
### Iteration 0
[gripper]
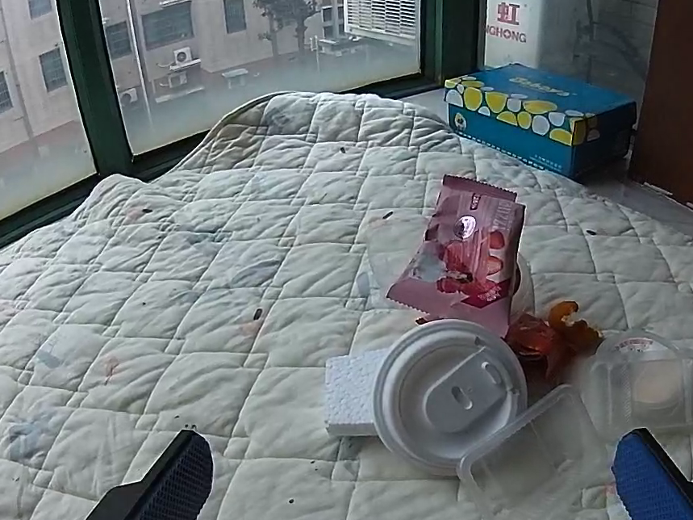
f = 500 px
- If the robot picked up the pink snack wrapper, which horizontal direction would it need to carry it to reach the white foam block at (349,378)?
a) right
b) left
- b
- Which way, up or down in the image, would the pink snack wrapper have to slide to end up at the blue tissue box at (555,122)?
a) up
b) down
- a
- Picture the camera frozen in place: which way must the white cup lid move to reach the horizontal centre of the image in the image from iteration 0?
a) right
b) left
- b
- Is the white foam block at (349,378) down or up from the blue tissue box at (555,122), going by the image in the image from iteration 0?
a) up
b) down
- b

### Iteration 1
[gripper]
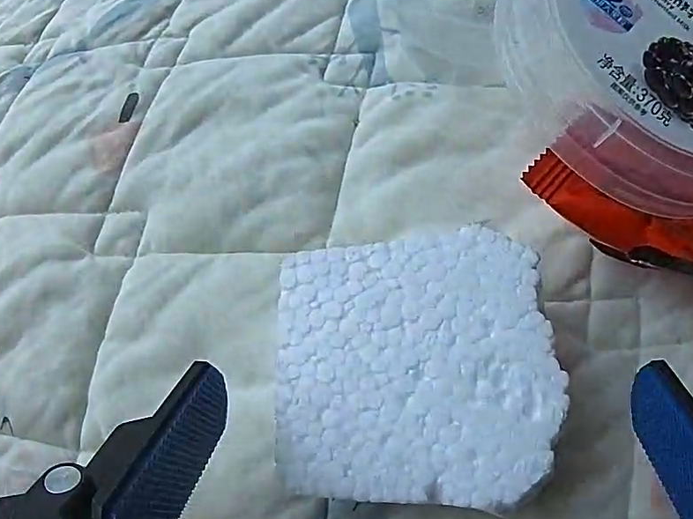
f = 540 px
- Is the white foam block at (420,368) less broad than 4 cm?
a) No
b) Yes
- a
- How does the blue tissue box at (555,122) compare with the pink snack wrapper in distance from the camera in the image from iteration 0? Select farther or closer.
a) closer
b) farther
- b
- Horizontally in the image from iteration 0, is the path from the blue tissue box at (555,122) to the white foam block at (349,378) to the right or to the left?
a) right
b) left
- b
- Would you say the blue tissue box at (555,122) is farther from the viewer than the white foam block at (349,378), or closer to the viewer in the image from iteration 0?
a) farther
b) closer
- a
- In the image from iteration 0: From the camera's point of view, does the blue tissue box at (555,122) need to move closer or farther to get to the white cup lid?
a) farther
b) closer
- b
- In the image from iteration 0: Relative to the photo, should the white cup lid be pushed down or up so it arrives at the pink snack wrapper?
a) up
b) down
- a
